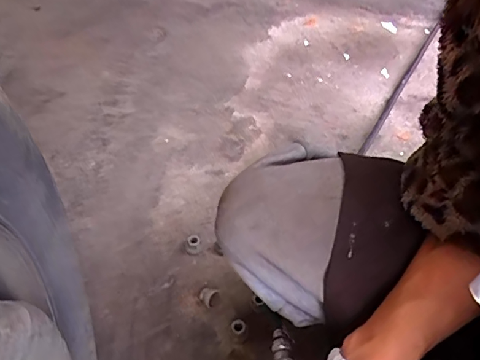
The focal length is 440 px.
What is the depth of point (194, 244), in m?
0.778
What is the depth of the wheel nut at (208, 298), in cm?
72.1
